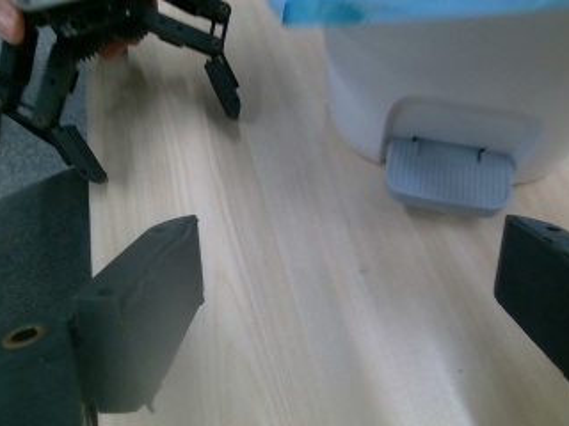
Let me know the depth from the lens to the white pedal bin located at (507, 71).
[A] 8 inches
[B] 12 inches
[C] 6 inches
C

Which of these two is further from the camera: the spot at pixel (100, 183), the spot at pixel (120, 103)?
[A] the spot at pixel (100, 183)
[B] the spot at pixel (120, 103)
B

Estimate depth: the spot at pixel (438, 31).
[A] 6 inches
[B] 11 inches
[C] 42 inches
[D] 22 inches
A

